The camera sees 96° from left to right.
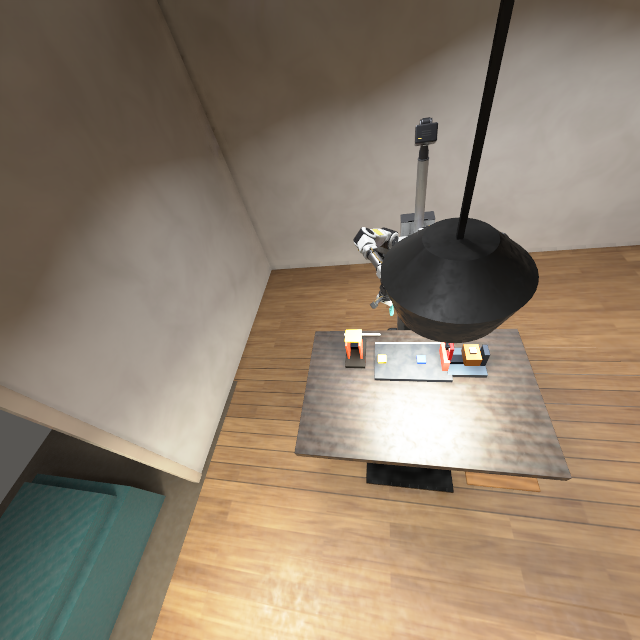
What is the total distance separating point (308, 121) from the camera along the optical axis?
253.6cm

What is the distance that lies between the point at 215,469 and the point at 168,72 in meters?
3.15

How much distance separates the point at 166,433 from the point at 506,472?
2072 millimetres

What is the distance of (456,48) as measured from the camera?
6.758 ft

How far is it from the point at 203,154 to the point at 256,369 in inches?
81.39

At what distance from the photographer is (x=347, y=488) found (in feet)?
7.04

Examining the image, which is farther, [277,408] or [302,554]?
[277,408]

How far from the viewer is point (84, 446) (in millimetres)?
2813

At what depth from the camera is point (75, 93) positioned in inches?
59.30

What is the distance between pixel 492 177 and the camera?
2698 mm

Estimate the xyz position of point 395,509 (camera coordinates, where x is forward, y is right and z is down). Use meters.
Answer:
(2.009, 0.528, 1.325)

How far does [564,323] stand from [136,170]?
3659mm

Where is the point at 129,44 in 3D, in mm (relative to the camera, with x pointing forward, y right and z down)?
(1834, -1216, -1758)

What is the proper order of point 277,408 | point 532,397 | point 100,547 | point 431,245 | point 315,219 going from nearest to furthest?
point 431,245
point 532,397
point 100,547
point 277,408
point 315,219

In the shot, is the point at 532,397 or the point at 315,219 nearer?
the point at 532,397

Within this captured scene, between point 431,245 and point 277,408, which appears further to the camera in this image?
point 277,408

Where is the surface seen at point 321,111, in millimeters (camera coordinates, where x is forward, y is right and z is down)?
(2465, 13, -1788)

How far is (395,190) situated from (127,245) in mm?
2416

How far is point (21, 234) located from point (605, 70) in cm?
371.8

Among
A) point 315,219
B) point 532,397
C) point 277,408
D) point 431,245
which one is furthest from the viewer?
point 315,219

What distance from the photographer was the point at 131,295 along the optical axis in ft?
5.93

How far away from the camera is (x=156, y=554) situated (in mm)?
2120

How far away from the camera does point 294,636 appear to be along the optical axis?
171.7 centimetres
